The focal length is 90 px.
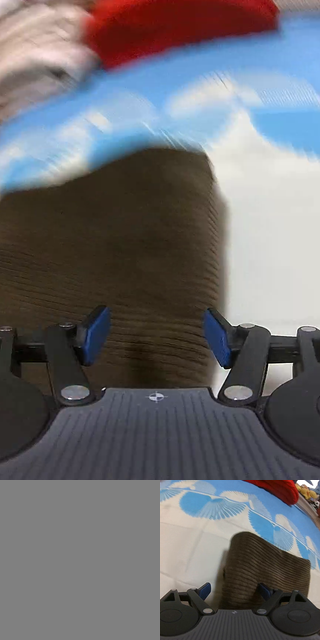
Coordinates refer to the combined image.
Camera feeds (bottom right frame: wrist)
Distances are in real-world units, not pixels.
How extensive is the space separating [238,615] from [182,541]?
223 mm

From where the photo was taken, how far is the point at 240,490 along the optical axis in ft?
1.368

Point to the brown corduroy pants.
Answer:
(267, 570)

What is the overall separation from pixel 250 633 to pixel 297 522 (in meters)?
0.772

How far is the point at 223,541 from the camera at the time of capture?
249 millimetres

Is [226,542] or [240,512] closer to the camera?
[226,542]

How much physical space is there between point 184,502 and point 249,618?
0.381 meters

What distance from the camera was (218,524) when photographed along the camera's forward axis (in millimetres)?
265

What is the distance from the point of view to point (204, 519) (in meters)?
0.252

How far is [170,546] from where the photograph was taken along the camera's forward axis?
18.4 cm

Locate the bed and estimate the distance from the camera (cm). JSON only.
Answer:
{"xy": [176, 549], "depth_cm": 18.9}

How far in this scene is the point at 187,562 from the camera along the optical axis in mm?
191

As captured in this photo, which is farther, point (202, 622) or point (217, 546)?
point (217, 546)

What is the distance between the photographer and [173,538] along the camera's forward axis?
0.194m

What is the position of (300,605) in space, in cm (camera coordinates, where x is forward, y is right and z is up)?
(6.2, 5.4, -4.0)

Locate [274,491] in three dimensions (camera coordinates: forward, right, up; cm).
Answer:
(58.2, 30.2, 58.4)

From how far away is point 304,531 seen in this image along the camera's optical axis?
58.6cm

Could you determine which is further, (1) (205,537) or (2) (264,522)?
(2) (264,522)

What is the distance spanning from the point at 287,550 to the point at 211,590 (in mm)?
341
